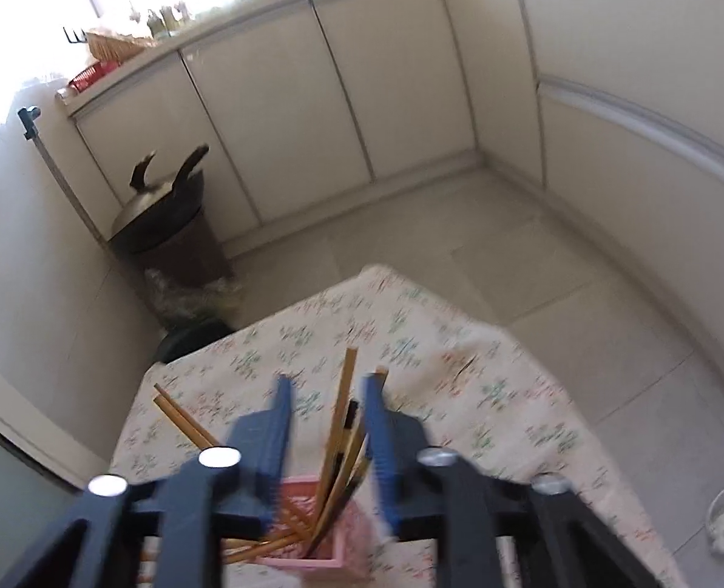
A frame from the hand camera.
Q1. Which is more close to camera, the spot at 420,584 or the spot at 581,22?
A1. The spot at 420,584.

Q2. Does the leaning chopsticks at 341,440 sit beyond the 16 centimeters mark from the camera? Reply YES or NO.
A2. YES.

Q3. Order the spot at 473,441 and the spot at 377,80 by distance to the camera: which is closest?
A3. The spot at 473,441.

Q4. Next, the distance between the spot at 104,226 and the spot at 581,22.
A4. 129.4 centimeters.

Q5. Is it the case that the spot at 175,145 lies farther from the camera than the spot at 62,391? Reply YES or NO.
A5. YES.

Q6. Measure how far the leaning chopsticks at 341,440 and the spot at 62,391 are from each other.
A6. 64.6 centimeters.

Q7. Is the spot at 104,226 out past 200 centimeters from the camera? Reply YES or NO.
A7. NO.

